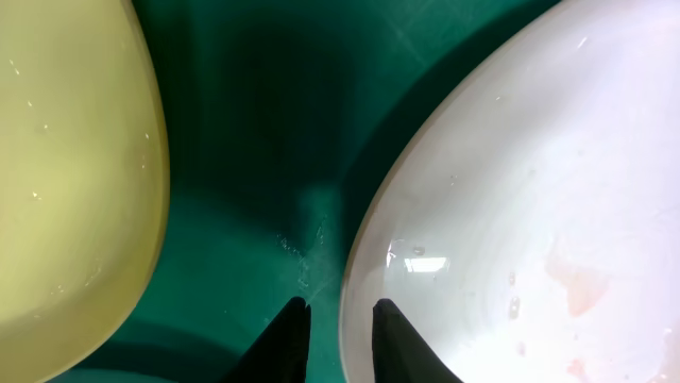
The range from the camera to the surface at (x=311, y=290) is 117 mm.
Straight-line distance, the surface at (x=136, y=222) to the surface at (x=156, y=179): 16 mm.
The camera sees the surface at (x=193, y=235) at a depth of 107 mm.
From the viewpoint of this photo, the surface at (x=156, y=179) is 97 mm away.
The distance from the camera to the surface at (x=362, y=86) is 91 mm.
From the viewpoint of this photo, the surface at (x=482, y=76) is 86 mm away.
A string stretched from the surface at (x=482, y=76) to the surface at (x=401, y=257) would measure 55 mm.
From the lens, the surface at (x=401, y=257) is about 104 mm away.
